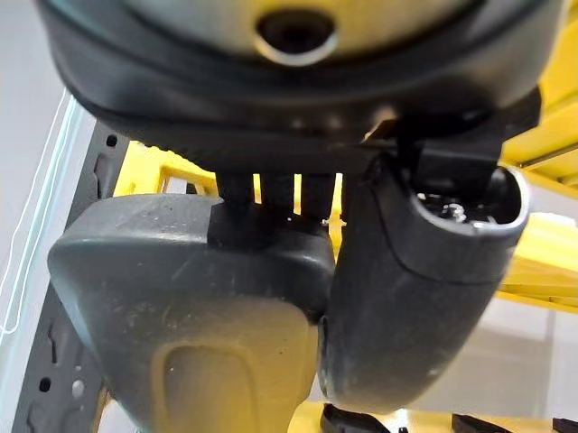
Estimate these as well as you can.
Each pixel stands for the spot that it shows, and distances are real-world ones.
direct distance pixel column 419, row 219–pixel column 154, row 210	85 millimetres
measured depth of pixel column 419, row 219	54 millimetres
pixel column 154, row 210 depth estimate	96 millimetres
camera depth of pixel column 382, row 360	76 millimetres
